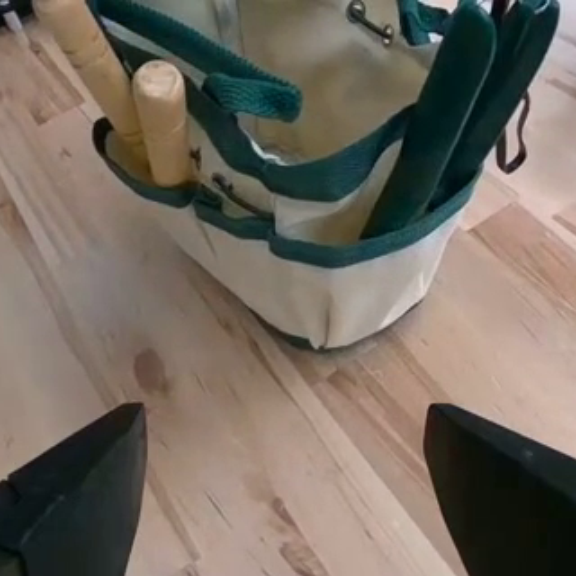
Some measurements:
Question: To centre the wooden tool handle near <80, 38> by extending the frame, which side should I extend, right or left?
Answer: Left.

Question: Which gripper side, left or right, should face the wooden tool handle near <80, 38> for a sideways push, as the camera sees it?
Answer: Left.

